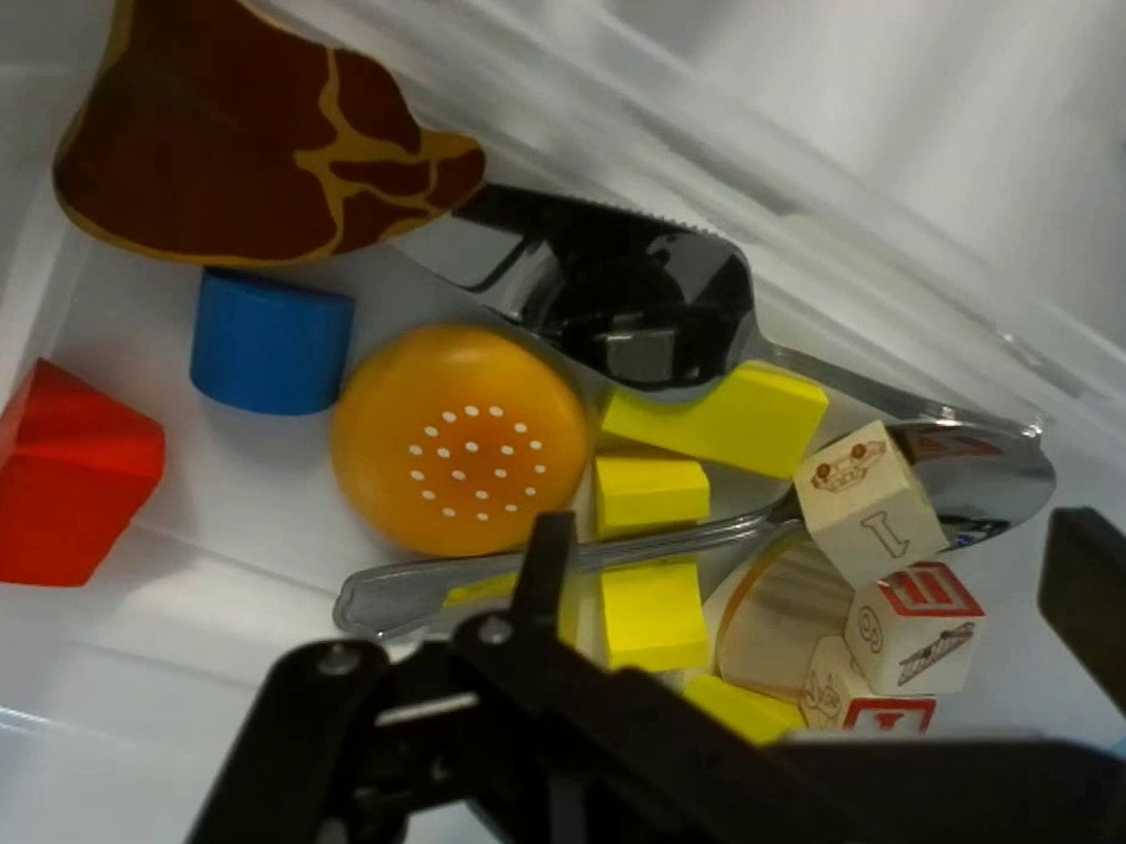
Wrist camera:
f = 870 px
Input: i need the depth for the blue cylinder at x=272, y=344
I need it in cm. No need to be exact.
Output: 22 cm
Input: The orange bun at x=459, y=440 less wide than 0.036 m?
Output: No
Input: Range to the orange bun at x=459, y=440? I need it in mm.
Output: 233 mm
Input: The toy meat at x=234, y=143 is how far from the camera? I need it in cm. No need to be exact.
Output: 19 cm
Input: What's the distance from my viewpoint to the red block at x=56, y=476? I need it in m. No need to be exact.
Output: 0.20 m
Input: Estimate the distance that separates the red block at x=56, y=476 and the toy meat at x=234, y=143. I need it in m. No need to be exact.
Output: 0.09 m
